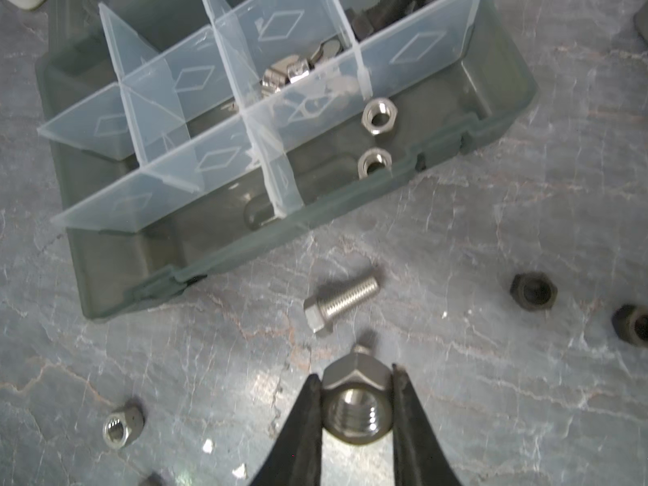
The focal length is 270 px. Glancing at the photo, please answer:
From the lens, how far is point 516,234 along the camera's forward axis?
16.3 cm

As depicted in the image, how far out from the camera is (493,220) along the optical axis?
0.552 ft

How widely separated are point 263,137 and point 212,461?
220 millimetres

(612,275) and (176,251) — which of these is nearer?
(612,275)

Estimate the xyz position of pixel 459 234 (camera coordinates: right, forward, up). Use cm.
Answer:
(9.1, 17.4, 0.6)

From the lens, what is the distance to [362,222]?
19.5 centimetres

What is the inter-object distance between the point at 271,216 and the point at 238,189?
1.41 inches

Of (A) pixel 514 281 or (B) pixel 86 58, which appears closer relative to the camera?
(A) pixel 514 281

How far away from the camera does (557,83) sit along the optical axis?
0.162m

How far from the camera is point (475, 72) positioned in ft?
0.559

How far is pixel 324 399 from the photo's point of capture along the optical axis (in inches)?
3.52

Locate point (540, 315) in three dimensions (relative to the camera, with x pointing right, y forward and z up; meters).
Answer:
(0.134, 0.157, -0.042)

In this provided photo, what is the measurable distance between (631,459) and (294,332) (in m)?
0.210

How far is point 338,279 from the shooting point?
0.198 metres

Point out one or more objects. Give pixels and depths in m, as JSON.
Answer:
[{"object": "silver nut", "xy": [354, 414], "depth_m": 0.092}]

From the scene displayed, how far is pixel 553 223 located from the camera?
6.19 inches

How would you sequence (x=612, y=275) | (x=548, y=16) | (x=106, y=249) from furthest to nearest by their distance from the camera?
(x=106, y=249), (x=548, y=16), (x=612, y=275)

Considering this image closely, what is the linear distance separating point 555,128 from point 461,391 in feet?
0.560
